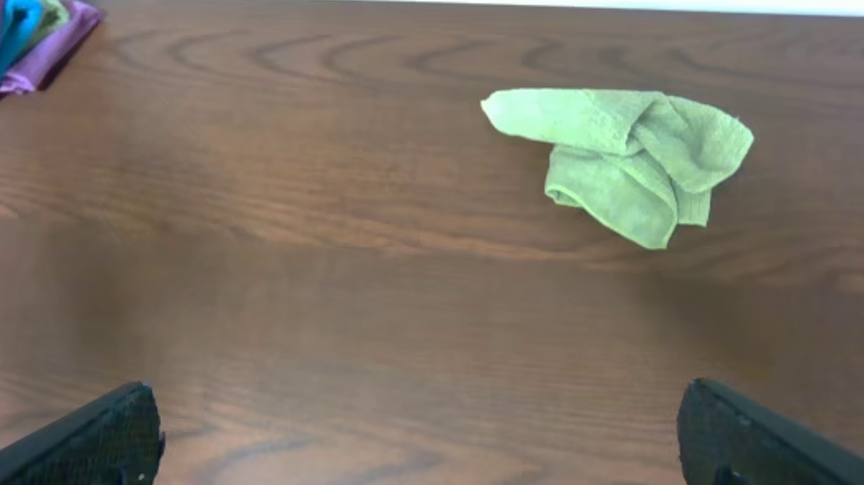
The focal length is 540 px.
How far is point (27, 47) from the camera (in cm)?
63.7
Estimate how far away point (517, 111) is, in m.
0.557
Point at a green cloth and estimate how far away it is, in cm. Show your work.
Pixel: (649, 146)
Opposite edges: (508, 91), (710, 192)
Apparent span = √((710 - 508)² + (192 - 91)²) = 226 px
Actual span ≈ 21.8 cm
Depth = focal length × actual span / apparent span = 540 × 21.8 / 226 = 52.1 cm
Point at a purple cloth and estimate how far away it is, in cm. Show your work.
Pixel: (24, 78)
Opposite edges: (20, 92), (83, 3)
Apparent span = √((83 - 20)² + (92 - 3)²) = 109 px
Actual span ≈ 13.7 cm
Depth = focal length × actual span / apparent span = 540 × 13.7 / 109 = 67.9 cm
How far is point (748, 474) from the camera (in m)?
0.076
